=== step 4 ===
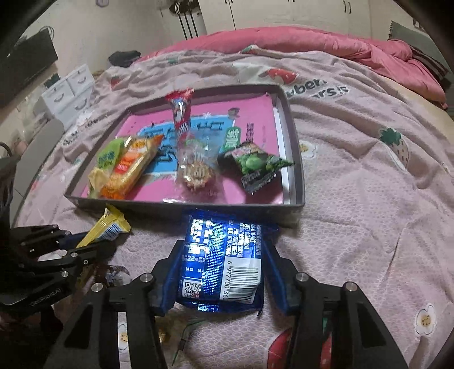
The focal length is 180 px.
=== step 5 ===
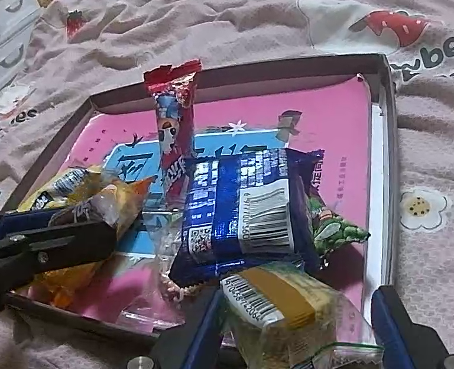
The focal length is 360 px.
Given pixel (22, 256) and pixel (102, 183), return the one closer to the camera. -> Pixel (22, 256).
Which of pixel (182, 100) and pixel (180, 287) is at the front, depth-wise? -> Pixel (180, 287).
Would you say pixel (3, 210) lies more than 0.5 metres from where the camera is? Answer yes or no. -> No.
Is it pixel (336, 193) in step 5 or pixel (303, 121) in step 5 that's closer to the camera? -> Pixel (336, 193) in step 5.
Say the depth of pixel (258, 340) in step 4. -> 0.089 metres.
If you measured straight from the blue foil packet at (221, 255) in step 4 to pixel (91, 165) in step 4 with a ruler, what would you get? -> 0.272 metres.
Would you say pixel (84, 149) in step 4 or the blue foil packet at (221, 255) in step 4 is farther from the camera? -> Pixel (84, 149) in step 4.
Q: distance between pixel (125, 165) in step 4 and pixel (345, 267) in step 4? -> 0.236 metres.
